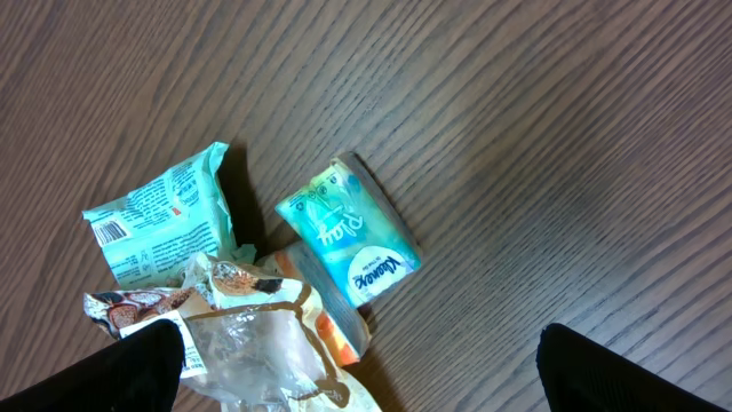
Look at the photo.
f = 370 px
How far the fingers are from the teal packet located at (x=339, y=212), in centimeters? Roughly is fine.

11 centimeters from the fingertips.

